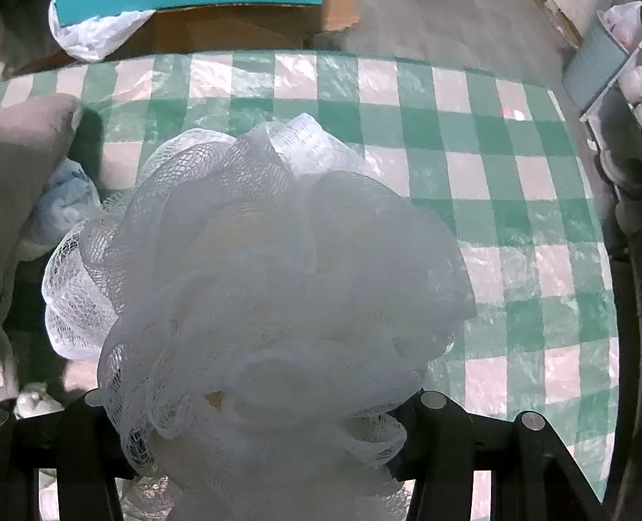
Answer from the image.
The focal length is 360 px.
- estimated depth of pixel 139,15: 316 millimeters
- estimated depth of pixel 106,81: 207 millimeters
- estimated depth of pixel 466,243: 218 millimeters
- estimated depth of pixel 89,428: 62 millimeters
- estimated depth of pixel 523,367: 196 millimeters
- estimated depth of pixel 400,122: 234 millimeters
